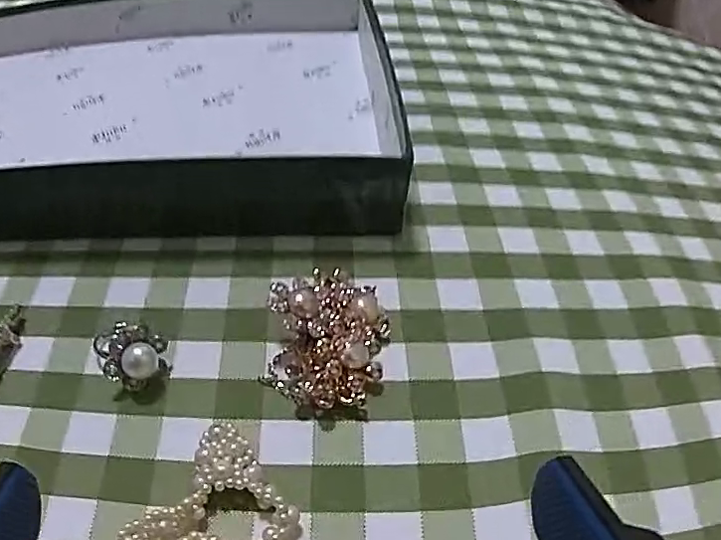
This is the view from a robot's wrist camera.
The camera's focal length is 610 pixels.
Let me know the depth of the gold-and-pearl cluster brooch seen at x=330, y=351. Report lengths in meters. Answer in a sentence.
The depth of the gold-and-pearl cluster brooch seen at x=330, y=351 is 0.174 meters.
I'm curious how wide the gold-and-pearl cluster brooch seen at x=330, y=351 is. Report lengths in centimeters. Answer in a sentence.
Edge to edge, the gold-and-pearl cluster brooch seen at x=330, y=351 spans 3.4 centimeters.
